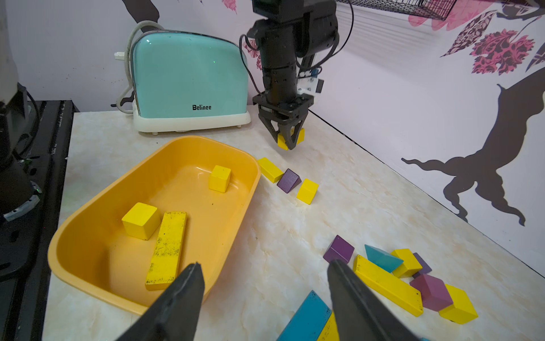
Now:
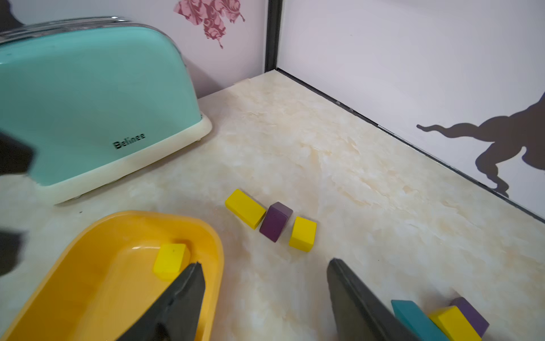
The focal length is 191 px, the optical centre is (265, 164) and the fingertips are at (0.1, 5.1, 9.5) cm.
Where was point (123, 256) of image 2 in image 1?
[186, 170]
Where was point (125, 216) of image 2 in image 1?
[199, 139]
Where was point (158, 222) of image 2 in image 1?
[219, 149]
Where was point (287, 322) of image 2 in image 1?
[290, 233]
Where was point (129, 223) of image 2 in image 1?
[199, 145]
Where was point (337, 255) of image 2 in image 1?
[330, 212]
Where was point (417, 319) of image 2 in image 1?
[380, 259]
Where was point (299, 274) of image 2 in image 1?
[301, 213]
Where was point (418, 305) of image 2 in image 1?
[384, 251]
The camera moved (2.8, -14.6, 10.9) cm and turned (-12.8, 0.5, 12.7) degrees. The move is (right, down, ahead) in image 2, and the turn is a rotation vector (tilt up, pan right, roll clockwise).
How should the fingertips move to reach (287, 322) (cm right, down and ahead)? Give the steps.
Same point in image 1: (290, 233)
Lens distortion: small
Without the rotation = (290, 233) rotated by (12.8, -0.5, -12.7) degrees = (296, 181)
Parallax in y = 181 - 322 = -141 px
Pixels from centre = 181 - 164 = 17 px
Depth = (focal length * move down - pixels from centre * move ahead) / parallax = (191 * (-14.6) - 17 * 10.9) / (-141) = (-2788.6 - 185.3) / (-141) = -2973.9 / (-141) = 21.1 cm
Right of the camera ≈ 2.4 cm
Down from the camera ≈ 16.3 cm
From the fingertips = (right, down, depth) - fingertips = (2.4, 16.3, 21.1) - (0.1, 5.1, 9.5) = (2.3, 11.2, 11.6) cm
Would the fingertips close on that exact spot? no
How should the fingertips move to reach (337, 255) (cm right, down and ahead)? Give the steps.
Same point in image 1: (330, 212)
Lens distortion: small
Without the rotation = (330, 212) rotated by (12.8, -0.5, -12.7) degrees = (331, 154)
Parallax in y = 154 - 255 = -101 px
Pixels from centre = 154 - 164 = -10 px
Depth = (focal length * move down - pixels from centre * move ahead) / parallax = (191 * (-14.6) - (-10) * 10.9) / (-101) = (-2788.6 - (-109)) / (-101) = -2679.6 / (-101) = 26.5 cm
Right of the camera ≈ 10.0 cm
Down from the camera ≈ 11.8 cm
From the fingertips = (right, down, depth) - fingertips = (10.0, 11.8, 26.5) - (0.1, 5.1, 9.5) = (9.9, 6.7, 17.0) cm
Would the fingertips close on that exact spot? no
